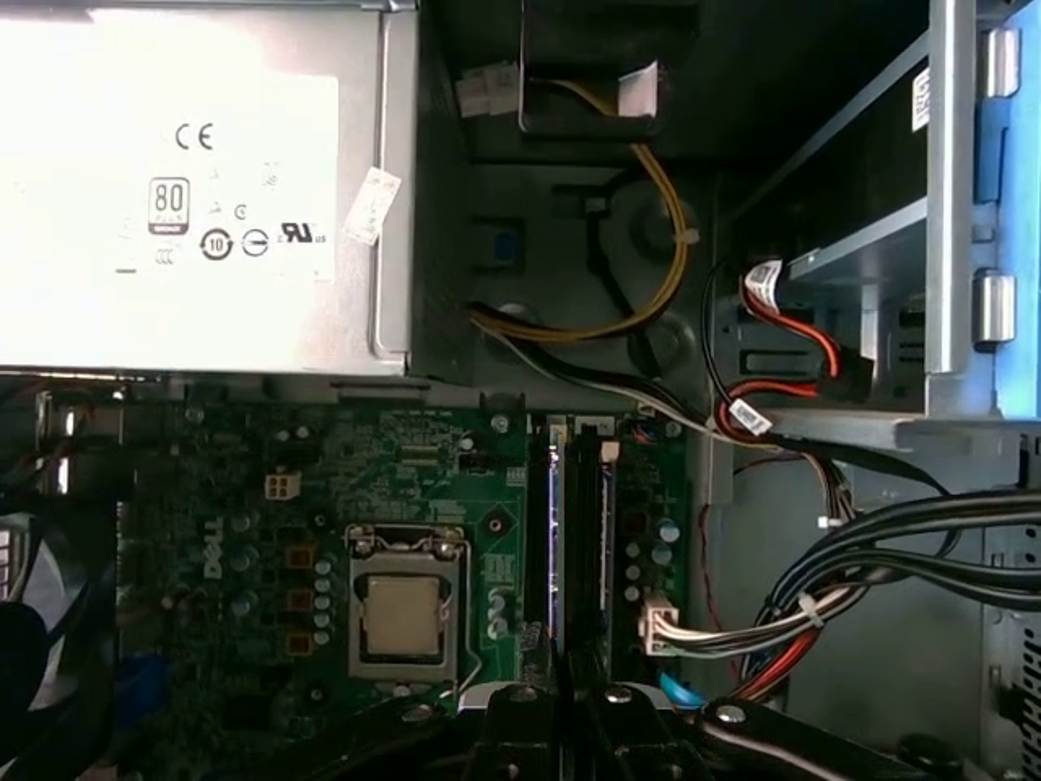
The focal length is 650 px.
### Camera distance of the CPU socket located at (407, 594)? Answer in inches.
10.5 inches.

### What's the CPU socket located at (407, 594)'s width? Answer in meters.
0.047 meters.

